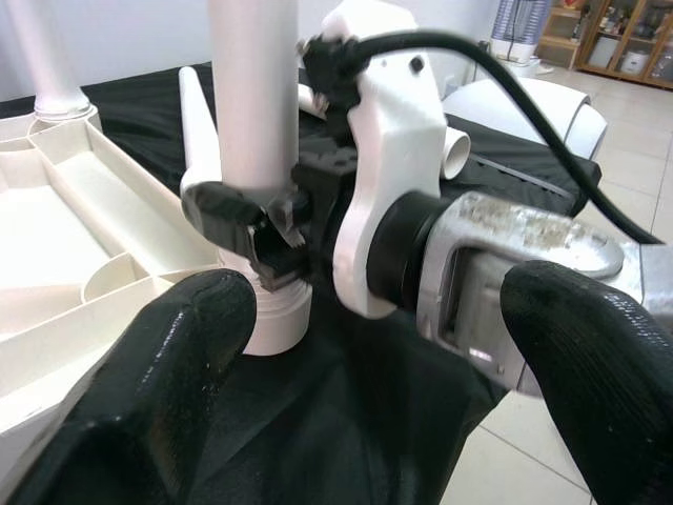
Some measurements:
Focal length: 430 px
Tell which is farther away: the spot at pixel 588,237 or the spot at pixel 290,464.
The spot at pixel 290,464.
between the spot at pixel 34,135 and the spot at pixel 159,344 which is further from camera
The spot at pixel 34,135.
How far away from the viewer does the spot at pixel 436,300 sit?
146 mm.
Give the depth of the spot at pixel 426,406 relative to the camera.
210 mm.
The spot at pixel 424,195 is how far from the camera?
160 mm.
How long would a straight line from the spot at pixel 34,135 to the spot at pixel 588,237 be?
378 mm.
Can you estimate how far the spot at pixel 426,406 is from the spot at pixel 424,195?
110 mm.
